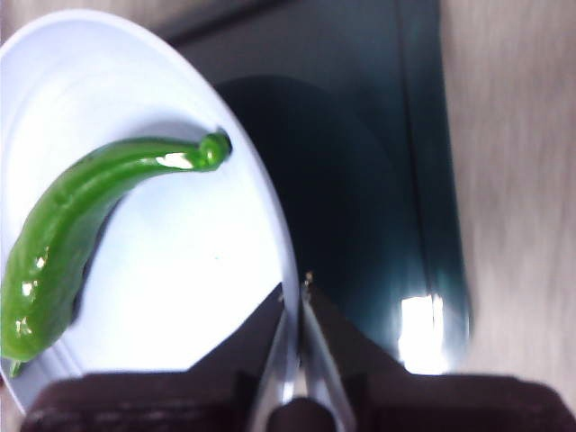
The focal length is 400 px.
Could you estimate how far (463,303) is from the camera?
0.150 metres

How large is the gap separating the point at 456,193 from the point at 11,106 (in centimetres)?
18.9

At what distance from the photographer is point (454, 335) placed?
15.2 centimetres

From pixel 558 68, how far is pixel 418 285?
8.7 centimetres

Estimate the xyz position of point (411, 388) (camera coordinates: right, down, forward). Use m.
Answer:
(0.016, 0.024, 0.056)

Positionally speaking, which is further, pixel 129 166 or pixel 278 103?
pixel 278 103

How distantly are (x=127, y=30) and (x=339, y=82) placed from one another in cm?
7.9

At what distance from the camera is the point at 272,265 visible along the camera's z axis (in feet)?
0.475

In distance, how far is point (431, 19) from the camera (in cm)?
14.3

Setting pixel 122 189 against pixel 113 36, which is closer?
pixel 113 36

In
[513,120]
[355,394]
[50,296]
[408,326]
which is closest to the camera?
[355,394]

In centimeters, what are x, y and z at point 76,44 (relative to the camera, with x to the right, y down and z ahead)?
(-8.1, -6.3, 15.1)

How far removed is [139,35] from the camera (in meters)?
0.131

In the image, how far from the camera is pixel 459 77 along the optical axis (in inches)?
5.71

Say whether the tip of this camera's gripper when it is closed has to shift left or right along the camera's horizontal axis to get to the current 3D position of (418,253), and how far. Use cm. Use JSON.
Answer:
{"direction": "right", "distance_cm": 4.6}

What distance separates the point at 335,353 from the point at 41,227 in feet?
0.461

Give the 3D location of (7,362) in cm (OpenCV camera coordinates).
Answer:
(-14.6, 7.5, 20.5)

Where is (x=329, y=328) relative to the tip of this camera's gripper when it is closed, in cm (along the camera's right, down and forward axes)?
(0.7, -0.2, -2.5)

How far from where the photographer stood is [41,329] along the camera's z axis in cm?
18.8

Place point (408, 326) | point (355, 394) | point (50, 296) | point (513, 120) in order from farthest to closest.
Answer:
point (50, 296) > point (408, 326) > point (513, 120) > point (355, 394)

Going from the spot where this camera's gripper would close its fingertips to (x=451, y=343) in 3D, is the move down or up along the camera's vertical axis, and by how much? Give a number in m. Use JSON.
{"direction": "down", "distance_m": 0.019}

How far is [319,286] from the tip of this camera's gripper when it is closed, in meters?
0.056

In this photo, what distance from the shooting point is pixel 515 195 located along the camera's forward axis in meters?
0.141

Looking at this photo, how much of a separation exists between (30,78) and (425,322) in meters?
0.187

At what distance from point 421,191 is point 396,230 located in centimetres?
1.8

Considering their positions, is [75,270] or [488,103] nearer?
[488,103]

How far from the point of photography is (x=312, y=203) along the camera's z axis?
0.575 ft
